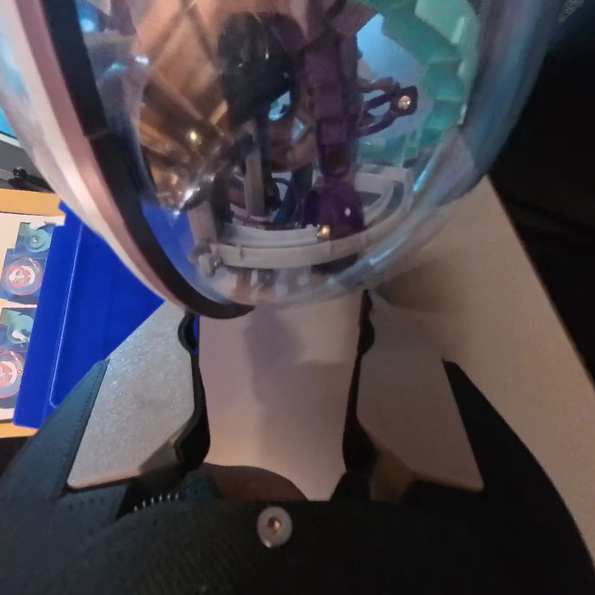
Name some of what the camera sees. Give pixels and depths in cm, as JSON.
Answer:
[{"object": "blue bin", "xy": [90, 326], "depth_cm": 19.1}, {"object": "maze ball", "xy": [269, 132], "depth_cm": 6.3}]

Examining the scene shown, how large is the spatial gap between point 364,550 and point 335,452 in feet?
0.36

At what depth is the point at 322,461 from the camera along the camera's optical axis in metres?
0.15

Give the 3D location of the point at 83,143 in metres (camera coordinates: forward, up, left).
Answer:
(0.049, 0.025, 0.035)

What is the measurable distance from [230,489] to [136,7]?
107 millimetres

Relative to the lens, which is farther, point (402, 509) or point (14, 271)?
point (14, 271)

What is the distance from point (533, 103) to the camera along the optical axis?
276 mm

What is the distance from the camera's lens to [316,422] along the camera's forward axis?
159 mm

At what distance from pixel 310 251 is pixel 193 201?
0.03m

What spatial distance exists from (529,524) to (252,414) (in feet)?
0.53

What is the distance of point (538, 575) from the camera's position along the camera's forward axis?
48mm

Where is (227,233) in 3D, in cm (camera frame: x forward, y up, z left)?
(7.1, 1.5, 1.7)

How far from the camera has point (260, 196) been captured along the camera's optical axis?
0.226ft

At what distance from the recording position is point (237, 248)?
73 millimetres

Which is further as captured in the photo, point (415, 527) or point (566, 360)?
point (566, 360)

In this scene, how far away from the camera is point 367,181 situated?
0.237ft

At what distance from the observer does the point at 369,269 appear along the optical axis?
0.289 ft
